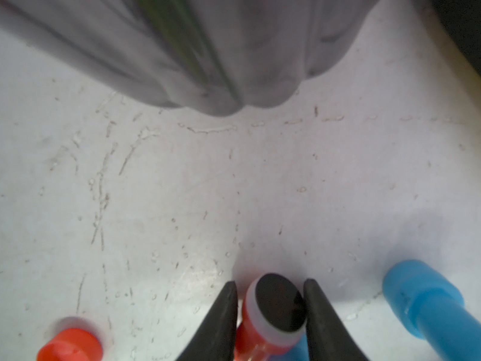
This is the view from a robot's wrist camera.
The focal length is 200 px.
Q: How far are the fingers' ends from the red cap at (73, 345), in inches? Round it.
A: 4 in
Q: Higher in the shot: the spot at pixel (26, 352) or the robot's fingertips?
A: the robot's fingertips
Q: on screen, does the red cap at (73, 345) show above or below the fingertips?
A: below
